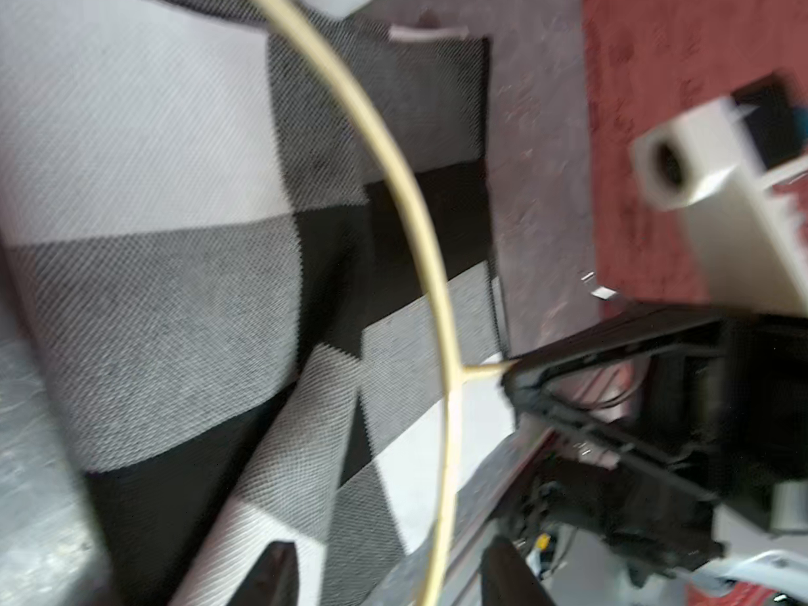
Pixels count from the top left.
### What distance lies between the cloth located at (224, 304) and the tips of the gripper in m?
Around 0.123 meters

